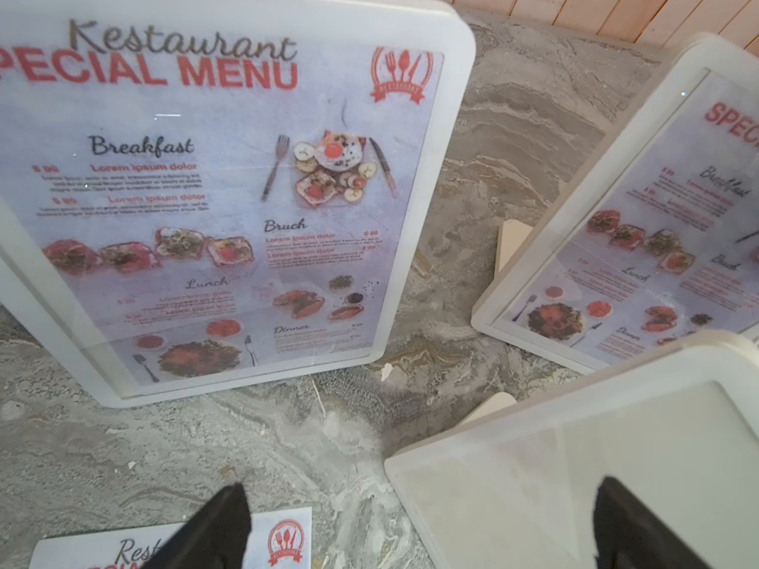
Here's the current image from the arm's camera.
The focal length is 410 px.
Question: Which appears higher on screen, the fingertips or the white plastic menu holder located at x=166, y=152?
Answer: the white plastic menu holder located at x=166, y=152

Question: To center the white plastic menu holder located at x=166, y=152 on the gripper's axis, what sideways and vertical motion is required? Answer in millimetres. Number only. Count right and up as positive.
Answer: [-80, 61]

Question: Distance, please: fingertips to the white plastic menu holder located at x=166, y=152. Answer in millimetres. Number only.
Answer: 120

